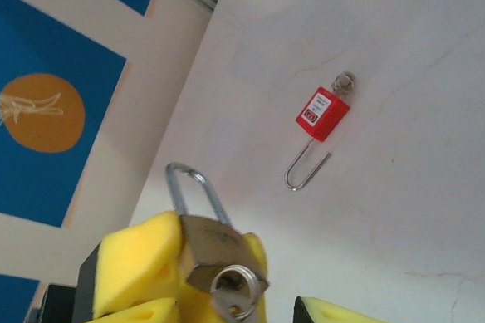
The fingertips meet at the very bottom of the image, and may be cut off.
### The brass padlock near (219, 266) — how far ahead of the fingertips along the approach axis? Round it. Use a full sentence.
Only counting the approach direction, the brass padlock near (219, 266) is forward of the fingertip plane by 1 centimetre.

